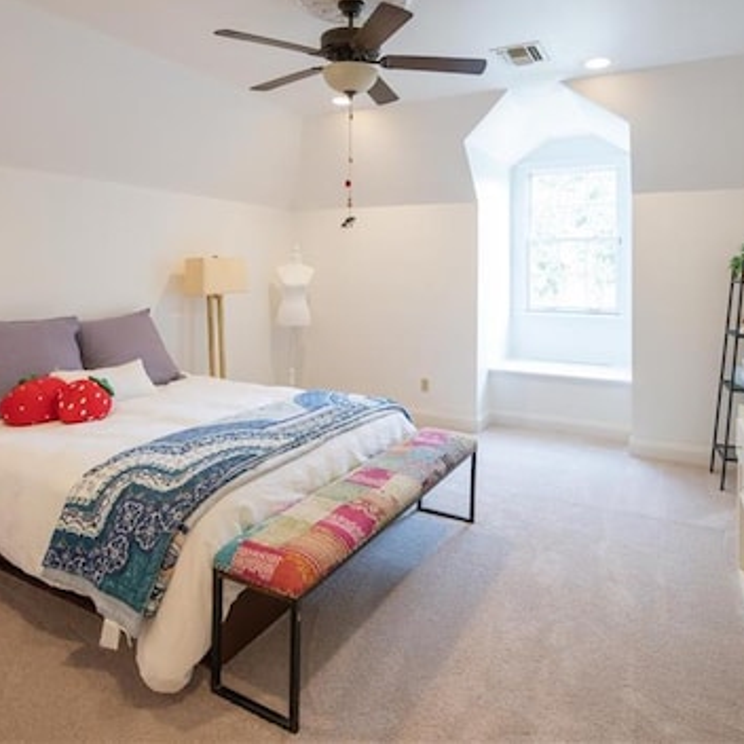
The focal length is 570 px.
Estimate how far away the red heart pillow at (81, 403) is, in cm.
278.1
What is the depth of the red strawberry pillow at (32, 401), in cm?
273.8
